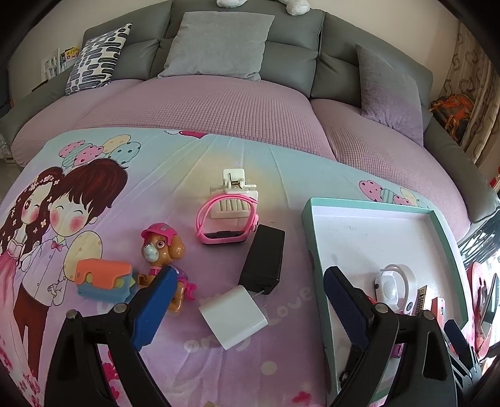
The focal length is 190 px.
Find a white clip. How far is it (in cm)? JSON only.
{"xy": [233, 207], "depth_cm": 21.3}
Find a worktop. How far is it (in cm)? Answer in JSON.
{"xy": [156, 188], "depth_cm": 22.1}
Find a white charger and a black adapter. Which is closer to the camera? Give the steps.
White charger: pixel (233, 321), depth ≈ 13.2 cm
Black adapter: pixel (264, 258), depth ≈ 15.2 cm
Comparison: 13.2 < 15.2
Answer: white charger
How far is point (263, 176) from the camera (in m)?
0.26
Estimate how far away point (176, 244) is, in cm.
15.8
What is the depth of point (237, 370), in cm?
12.4
